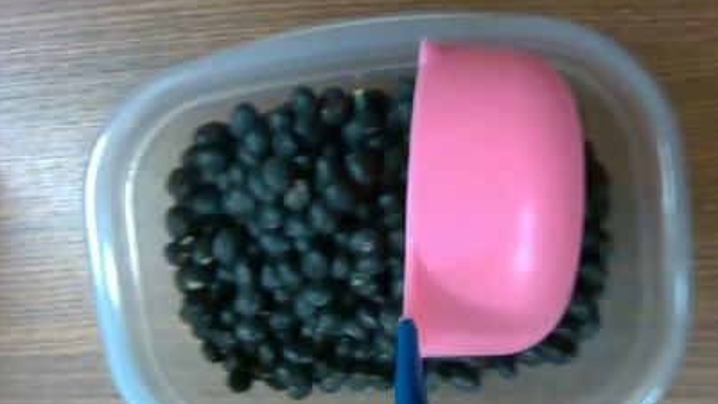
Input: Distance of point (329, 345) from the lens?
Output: Depth: 7.2 in.
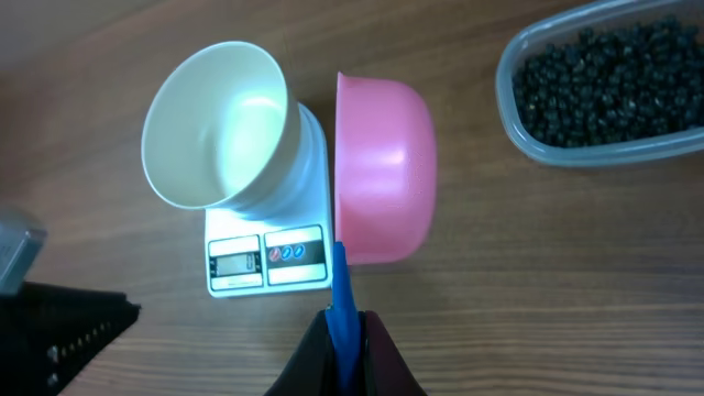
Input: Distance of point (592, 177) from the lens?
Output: Depth: 11.8 in.
